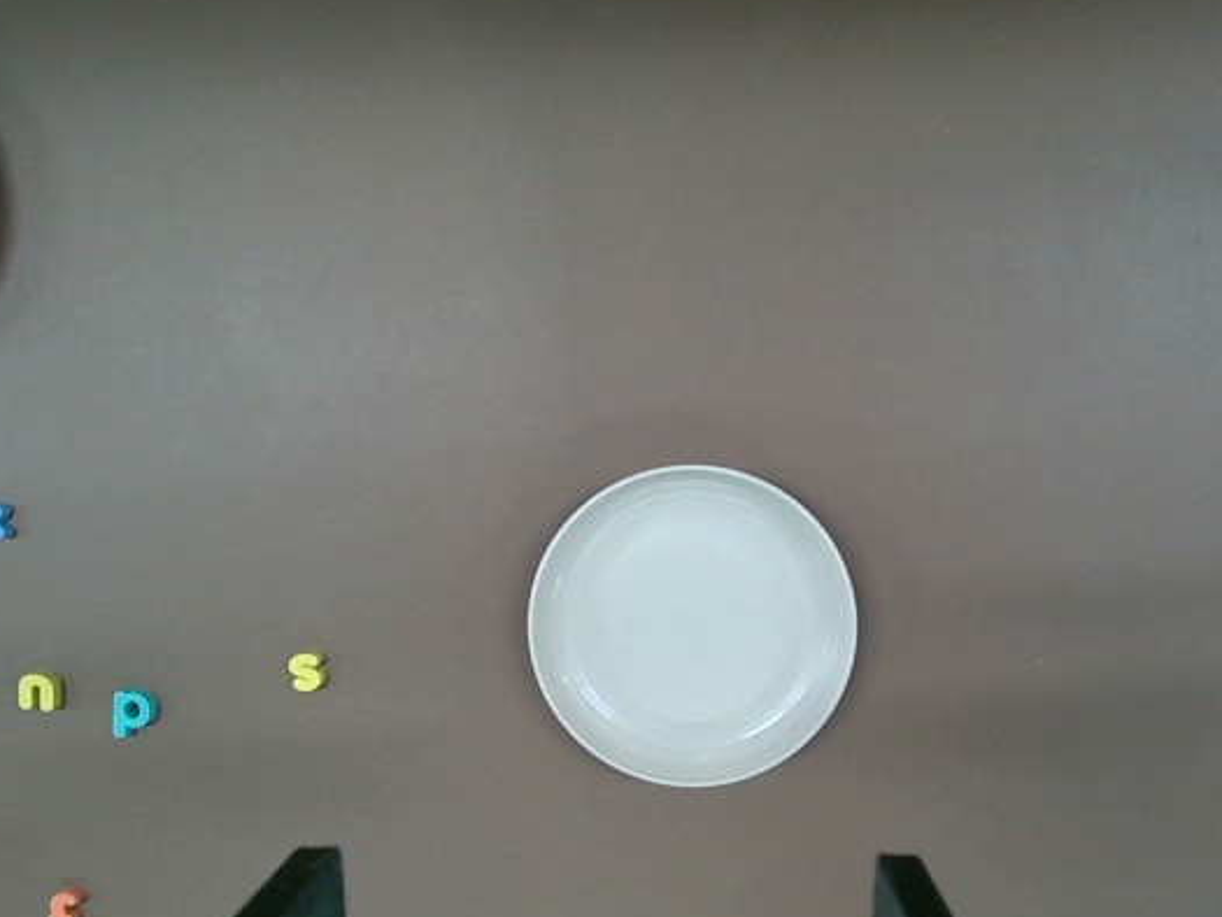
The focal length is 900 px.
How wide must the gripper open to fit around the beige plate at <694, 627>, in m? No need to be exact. I'd say 0.20 metres.
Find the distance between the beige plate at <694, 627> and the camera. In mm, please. Maybe 561 millimetres.
